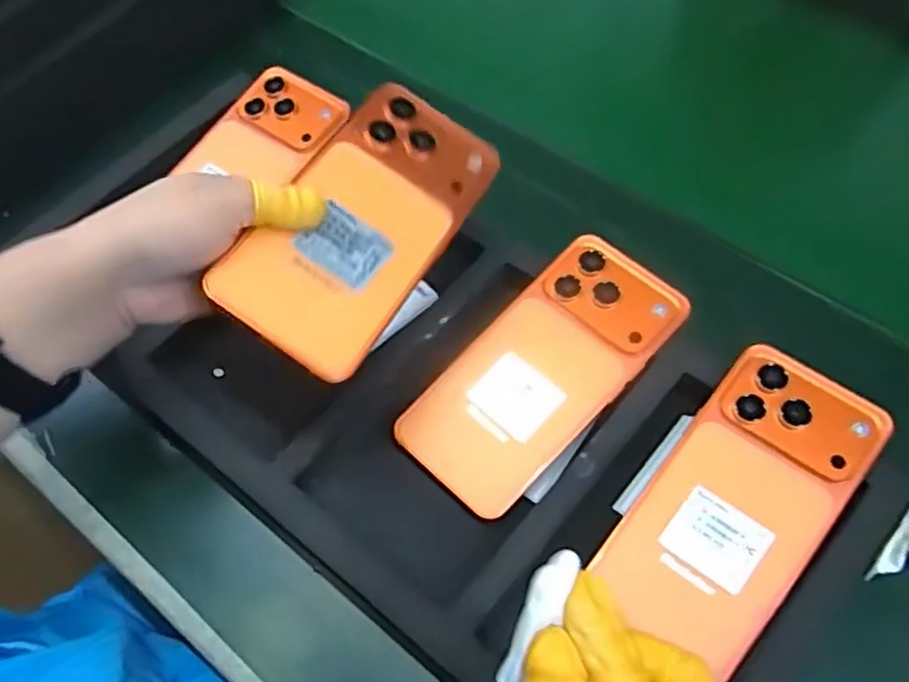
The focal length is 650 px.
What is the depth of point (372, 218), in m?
0.309
